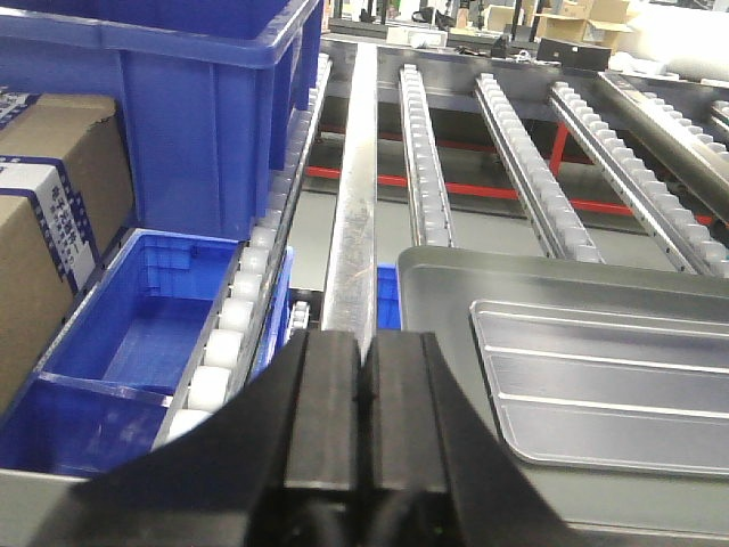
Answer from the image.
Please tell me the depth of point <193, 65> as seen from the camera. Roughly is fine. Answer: 40 cm
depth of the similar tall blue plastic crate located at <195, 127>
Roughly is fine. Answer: 43 cm
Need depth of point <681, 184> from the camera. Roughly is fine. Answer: 79 cm
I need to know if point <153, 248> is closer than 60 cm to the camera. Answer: No
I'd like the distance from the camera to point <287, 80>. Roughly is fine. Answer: 53 cm
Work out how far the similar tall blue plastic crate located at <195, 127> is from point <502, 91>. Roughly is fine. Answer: 67 cm
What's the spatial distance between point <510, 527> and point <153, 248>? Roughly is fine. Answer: 127 cm
